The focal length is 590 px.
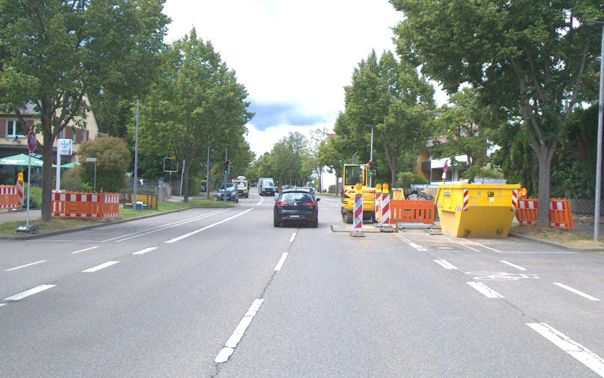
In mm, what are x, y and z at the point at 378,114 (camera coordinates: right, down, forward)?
(6358, -5829, 48780)

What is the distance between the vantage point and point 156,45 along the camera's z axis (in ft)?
66.1

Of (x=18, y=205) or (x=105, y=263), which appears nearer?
(x=105, y=263)

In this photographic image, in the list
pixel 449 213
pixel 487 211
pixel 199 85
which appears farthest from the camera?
pixel 199 85

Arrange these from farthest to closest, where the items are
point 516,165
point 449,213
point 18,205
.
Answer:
point 516,165
point 18,205
point 449,213

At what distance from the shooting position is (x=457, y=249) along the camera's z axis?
15.0m

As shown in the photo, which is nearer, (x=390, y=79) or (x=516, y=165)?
(x=516, y=165)

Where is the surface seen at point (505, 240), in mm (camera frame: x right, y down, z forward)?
(6232, 1489, 18060)

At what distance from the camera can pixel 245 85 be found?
42.8 metres

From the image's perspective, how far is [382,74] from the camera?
5095 centimetres

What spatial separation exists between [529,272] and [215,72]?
1365 inches

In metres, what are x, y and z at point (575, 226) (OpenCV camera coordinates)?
(10.30, 1.35, 22.08)

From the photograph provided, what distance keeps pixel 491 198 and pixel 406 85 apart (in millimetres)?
31171

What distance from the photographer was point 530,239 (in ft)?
59.1

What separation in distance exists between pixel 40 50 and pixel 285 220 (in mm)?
9885

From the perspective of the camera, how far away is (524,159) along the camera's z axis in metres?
29.8

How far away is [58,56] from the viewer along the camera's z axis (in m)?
18.0

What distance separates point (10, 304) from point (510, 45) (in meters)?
15.1

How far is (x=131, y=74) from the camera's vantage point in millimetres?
18654

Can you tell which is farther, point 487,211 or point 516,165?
point 516,165

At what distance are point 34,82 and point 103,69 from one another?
3.15 metres

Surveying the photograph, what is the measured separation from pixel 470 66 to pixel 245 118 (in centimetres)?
2220

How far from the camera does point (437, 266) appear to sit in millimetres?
11871
